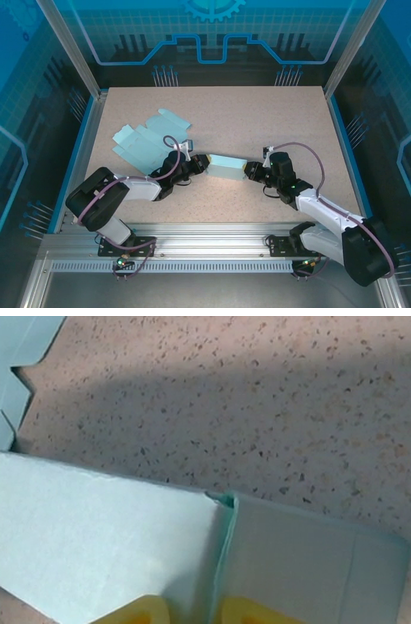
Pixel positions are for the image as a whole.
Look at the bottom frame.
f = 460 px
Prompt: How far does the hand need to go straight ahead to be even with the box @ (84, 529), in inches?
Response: 1.1

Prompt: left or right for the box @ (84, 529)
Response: left

